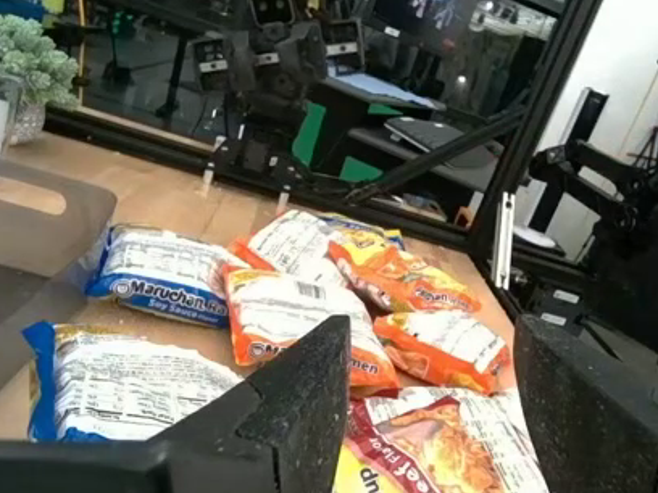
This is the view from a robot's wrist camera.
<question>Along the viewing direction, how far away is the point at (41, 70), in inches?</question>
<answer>23.8</answer>
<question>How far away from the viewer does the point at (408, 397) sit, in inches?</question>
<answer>13.7</answer>
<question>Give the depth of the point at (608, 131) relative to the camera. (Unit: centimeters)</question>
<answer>294.1</answer>
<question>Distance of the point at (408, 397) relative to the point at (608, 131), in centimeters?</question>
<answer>315.4</answer>
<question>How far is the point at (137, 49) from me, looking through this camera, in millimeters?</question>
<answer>3322</answer>
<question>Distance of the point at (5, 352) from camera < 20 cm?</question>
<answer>Nope</answer>
